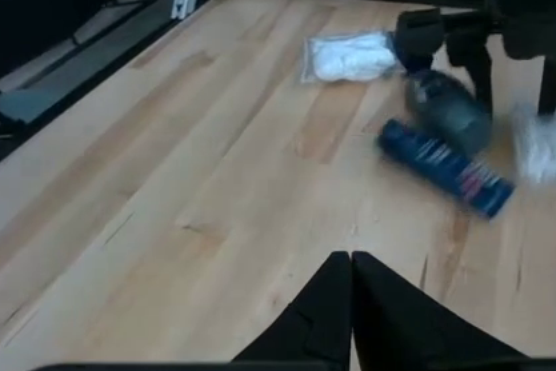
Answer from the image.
> In the wrist camera, up or down from the end effector centerline, how far is the white packet at (x=347, y=56)?
Up: 38 millimeters
> How far is it from the fingertips to the dark blue tube at (x=459, y=175)?
222 millimeters
> How far must you still advance to be level with the white packet at (x=347, y=56)?
349 millimeters
